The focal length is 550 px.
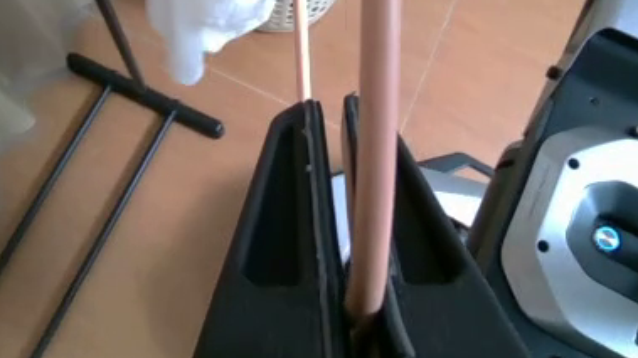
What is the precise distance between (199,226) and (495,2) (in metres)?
0.948

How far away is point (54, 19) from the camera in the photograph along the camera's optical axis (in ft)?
3.819

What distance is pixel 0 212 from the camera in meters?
1.171

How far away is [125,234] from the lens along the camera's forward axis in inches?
47.16

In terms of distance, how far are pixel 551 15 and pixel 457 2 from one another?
0.247 meters

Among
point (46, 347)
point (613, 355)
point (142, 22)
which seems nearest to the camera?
point (613, 355)

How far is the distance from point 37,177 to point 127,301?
0.345m

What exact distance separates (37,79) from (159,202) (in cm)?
40.2

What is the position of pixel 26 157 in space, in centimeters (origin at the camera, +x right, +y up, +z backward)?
(-66.1, 5.0, -120.4)

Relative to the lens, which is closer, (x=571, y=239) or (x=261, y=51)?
(x=571, y=239)

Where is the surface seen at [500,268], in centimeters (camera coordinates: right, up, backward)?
(11.2, -5.5, -35.1)

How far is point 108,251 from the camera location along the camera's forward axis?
1.185 m

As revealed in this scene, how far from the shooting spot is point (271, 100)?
1309 mm

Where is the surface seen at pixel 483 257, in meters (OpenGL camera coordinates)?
(0.104, -0.050, -0.362)

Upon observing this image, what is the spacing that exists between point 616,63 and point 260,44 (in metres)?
1.048

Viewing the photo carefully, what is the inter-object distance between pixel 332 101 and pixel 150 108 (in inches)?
16.92

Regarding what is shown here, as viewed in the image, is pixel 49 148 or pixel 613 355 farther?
pixel 49 148

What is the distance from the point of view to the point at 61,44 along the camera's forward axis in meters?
1.185

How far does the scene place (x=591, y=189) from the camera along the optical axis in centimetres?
35.3

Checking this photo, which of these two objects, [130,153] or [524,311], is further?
[130,153]

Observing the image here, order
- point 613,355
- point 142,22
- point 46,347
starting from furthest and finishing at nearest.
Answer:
point 142,22, point 46,347, point 613,355

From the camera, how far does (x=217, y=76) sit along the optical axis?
1307mm

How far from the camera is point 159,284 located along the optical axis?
3.879 ft
